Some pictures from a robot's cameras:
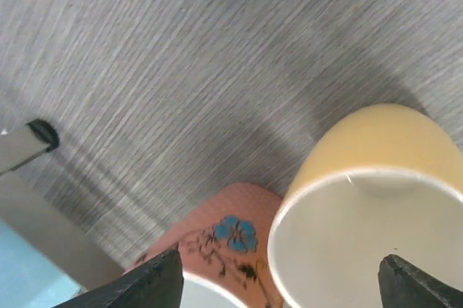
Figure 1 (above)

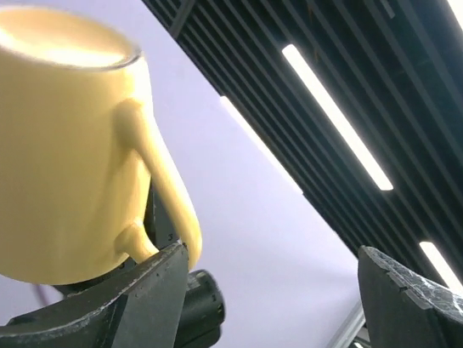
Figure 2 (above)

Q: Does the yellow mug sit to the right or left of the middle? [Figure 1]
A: right
